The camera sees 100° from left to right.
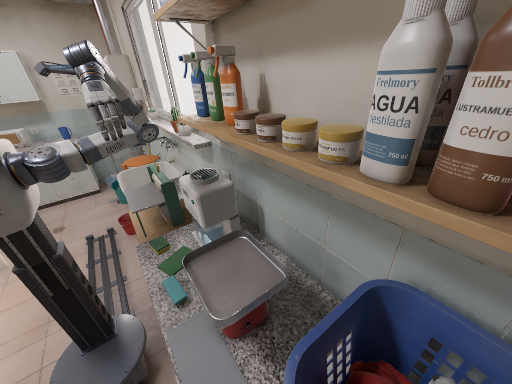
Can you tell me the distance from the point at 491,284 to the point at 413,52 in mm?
441

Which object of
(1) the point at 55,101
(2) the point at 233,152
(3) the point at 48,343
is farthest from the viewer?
(1) the point at 55,101

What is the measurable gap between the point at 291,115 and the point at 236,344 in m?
0.716

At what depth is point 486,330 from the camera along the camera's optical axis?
409mm

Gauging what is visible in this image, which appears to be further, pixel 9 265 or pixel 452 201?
pixel 9 265

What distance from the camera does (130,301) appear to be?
176.7 centimetres

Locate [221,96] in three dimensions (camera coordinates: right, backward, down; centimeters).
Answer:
(-12.4, -77.7, -34.3)

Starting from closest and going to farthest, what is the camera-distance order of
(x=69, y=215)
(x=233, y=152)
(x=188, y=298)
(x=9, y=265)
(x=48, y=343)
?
(x=188, y=298)
(x=233, y=152)
(x=48, y=343)
(x=9, y=265)
(x=69, y=215)

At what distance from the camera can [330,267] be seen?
0.747 m

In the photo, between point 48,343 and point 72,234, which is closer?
point 48,343

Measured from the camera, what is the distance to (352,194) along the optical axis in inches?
22.83

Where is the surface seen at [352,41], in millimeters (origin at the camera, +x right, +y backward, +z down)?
(203, -456, -317)

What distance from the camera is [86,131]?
3.522 metres

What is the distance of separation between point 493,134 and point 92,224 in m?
3.484

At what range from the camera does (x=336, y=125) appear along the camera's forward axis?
0.400 metres

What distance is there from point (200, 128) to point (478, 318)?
87.4 centimetres

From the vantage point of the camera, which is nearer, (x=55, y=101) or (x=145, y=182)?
(x=145, y=182)

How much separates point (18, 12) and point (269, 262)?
4408 millimetres

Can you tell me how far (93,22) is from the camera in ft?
10.252

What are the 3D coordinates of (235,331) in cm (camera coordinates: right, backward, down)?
(-6.1, -64.6, 41.7)

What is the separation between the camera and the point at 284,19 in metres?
0.575

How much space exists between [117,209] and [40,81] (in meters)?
2.092

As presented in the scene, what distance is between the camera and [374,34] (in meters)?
0.419
